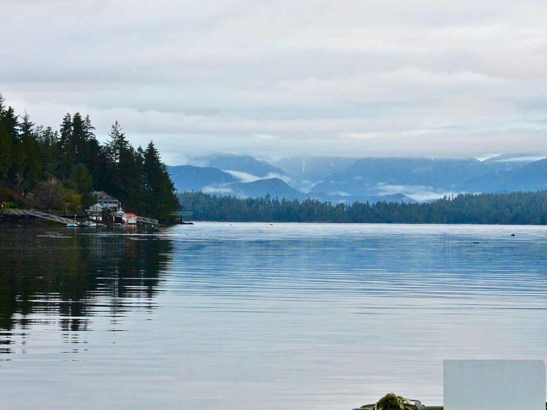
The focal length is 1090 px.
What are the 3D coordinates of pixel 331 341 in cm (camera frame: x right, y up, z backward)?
(140, -330, -2609)

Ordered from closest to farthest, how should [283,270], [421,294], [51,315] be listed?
[51,315] < [421,294] < [283,270]

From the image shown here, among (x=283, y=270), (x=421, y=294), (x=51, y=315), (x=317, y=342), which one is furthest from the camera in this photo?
(x=283, y=270)

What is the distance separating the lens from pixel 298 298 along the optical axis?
39269mm

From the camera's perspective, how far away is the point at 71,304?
36116 mm

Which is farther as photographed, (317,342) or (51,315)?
(51,315)

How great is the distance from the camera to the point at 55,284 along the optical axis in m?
45.6

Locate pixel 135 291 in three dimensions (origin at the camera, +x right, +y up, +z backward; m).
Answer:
(-5.32, -3.36, -42.51)

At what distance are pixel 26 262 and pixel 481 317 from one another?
38.1m

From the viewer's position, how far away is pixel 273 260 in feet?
238

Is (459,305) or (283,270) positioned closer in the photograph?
(459,305)

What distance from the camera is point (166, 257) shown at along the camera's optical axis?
250 ft

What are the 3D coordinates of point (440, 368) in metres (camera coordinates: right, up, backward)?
(3.41, -3.33, -21.93)

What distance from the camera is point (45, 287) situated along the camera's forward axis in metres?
43.6

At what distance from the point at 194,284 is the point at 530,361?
33.5 metres

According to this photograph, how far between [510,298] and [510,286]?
23.0 feet

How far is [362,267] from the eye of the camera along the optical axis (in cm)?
6316

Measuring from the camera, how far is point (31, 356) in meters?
23.5

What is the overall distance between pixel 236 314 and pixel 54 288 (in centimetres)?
1282

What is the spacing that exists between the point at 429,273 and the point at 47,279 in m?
20.3

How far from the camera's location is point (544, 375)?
14314 millimetres

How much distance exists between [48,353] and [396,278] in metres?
31.1
